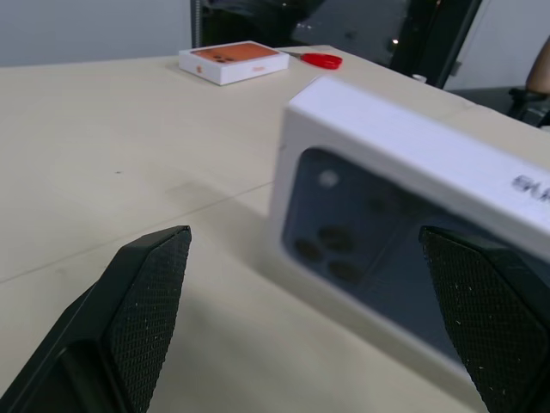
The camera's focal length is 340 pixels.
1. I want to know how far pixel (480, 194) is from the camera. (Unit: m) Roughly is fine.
0.12 meters
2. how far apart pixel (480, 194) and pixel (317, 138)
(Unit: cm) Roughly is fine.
7 centimeters
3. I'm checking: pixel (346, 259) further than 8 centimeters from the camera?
yes
